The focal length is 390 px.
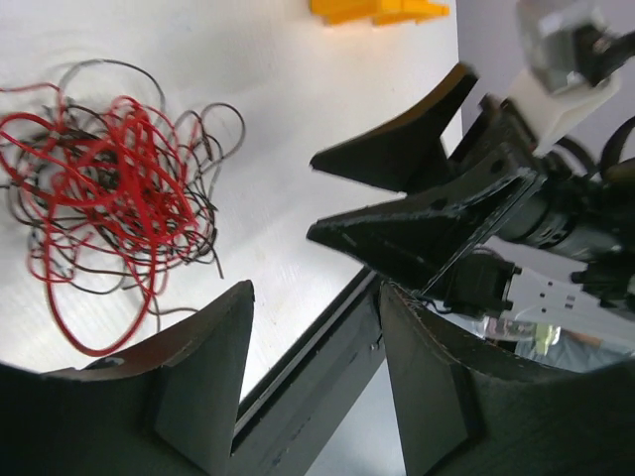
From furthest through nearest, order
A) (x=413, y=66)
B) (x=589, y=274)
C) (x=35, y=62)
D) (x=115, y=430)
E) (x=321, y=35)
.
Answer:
(x=413, y=66)
(x=321, y=35)
(x=589, y=274)
(x=35, y=62)
(x=115, y=430)

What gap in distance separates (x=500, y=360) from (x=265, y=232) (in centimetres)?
29.3

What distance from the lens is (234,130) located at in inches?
12.08

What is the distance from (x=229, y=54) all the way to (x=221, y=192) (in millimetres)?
105

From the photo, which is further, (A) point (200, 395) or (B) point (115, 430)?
(A) point (200, 395)

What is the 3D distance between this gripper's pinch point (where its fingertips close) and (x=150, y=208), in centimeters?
14.9

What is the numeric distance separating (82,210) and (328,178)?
24.3cm

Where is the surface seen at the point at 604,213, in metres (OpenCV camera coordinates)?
(0.166, -0.018, 0.225)

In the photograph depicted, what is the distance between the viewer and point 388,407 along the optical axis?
2.035ft

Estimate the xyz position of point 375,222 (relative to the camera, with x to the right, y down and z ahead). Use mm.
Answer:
(31, -12, 220)

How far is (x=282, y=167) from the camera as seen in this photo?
35.6cm

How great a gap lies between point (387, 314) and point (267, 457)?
1.135 feet

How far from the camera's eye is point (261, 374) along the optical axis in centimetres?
38.0

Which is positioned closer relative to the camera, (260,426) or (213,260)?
(213,260)

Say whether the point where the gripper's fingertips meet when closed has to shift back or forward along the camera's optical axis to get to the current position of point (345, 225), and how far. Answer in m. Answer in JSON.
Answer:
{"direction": "forward", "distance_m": 0.076}

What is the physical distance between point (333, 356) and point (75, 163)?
13.78 inches

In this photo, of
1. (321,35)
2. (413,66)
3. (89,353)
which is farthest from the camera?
(413,66)

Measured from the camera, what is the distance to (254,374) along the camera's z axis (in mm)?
372

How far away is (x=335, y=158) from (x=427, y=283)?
4.41 inches

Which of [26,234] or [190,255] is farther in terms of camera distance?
[190,255]

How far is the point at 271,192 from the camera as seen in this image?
0.35 metres

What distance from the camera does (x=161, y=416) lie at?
6.3 centimetres

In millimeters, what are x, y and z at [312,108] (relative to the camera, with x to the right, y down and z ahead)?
(-8, -131, 375)

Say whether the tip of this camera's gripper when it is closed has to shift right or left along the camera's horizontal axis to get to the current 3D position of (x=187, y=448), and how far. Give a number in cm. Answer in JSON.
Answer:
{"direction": "left", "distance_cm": 2.4}

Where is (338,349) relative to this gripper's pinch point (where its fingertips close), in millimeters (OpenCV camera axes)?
(25, 112, 330)

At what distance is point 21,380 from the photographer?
0.126 ft

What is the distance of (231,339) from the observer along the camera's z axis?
11.0 cm
